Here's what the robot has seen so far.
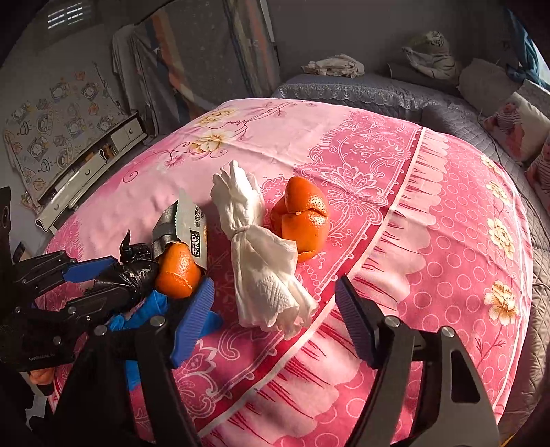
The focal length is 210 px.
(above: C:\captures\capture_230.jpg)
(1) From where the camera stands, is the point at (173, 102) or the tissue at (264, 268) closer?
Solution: The tissue at (264, 268)
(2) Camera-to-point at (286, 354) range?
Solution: 4.7 in
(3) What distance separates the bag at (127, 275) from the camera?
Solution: 4.6 in
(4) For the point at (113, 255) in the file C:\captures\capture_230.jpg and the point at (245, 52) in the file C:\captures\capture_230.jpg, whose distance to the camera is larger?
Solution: The point at (245, 52) in the file C:\captures\capture_230.jpg
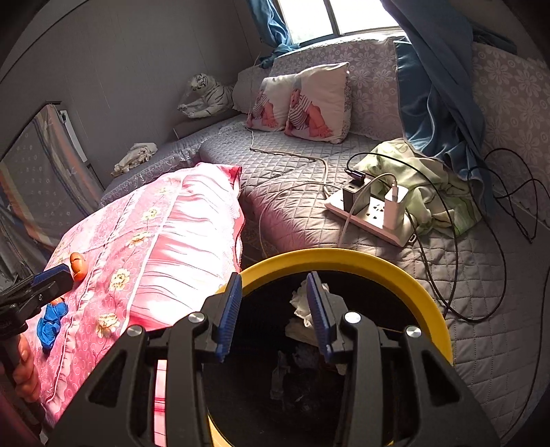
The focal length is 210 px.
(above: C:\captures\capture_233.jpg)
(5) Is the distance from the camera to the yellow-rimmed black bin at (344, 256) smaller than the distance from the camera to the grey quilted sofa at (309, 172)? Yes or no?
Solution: Yes
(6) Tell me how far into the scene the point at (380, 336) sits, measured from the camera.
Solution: 2.6 in
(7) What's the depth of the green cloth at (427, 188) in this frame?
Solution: 13.7 in
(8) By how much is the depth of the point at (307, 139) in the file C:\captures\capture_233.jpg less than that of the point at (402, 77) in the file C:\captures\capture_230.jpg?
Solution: 13.2 in
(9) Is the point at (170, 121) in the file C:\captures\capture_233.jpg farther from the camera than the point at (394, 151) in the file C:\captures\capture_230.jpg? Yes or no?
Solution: Yes
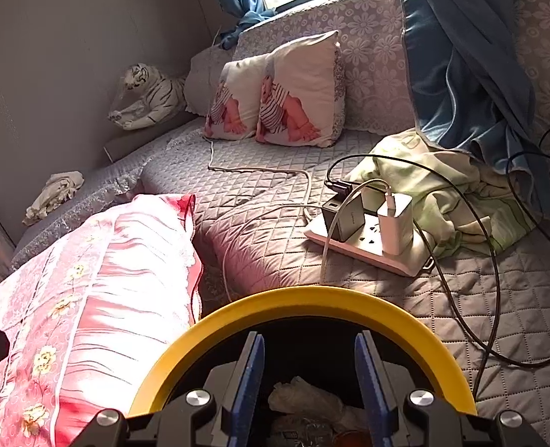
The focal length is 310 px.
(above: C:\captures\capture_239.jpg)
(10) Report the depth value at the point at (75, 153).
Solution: 78.7 in
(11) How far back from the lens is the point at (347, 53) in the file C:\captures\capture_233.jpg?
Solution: 28.5 in
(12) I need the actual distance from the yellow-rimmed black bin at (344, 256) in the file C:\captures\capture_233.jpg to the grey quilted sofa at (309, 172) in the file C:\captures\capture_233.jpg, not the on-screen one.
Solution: 17.2 in
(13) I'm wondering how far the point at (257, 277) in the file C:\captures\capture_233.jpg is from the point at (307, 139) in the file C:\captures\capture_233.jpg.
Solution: 31.4 in
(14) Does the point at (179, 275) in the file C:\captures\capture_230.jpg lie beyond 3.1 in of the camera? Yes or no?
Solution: Yes
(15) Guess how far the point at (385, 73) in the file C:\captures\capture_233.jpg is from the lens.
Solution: 23.6 in
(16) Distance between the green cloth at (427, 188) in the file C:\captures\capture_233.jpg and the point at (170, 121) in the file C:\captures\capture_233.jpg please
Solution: 95.3 in
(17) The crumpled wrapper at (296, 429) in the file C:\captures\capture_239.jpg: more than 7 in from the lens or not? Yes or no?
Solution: Yes
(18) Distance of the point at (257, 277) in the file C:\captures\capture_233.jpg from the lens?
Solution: 9.7 in
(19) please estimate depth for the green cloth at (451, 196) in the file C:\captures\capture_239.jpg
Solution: 15.8 in
